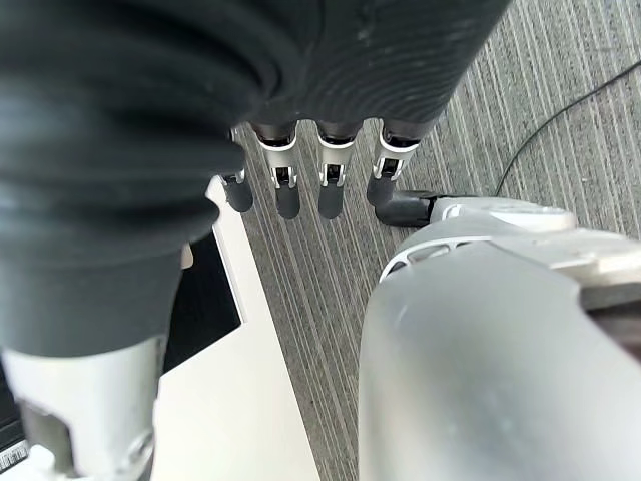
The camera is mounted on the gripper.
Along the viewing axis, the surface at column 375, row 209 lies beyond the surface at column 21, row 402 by 21.3 inches.
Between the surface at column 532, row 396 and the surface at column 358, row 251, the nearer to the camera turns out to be the surface at column 532, row 396.
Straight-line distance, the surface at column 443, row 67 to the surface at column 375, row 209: 22.2 inches.
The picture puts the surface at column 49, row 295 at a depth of 2.5 inches.
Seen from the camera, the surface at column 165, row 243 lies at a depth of 2.3 inches.
